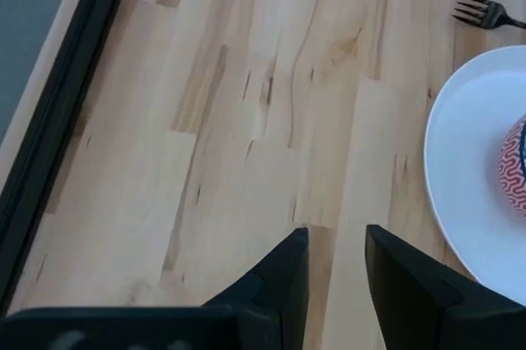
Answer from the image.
(1) The fork at (484,15) lands on which side, left or right, if the image is flipped top-to-bottom?
Options: right | left
Solution: right
(2) Swiping the fork at (484,15) toward the gripper: right or left, from the camera's view?
Options: left | right
Solution: left
